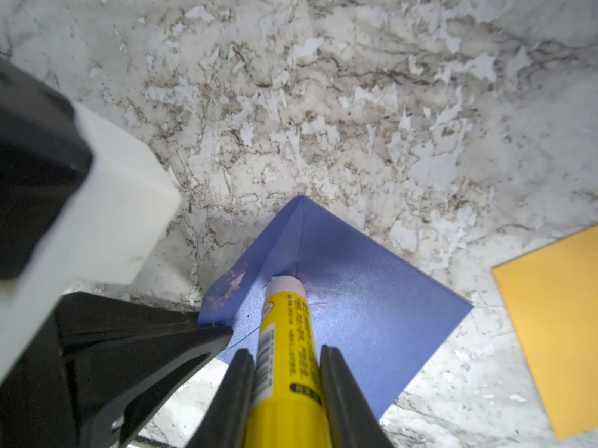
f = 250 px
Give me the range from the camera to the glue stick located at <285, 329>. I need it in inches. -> 3.4 inches
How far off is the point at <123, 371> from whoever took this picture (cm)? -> 8.4 centimeters
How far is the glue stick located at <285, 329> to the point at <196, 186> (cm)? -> 9.2 centimeters
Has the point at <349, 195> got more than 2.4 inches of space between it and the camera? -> Yes
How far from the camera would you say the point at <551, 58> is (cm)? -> 12.3 centimeters
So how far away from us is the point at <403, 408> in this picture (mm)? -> 162 millimeters
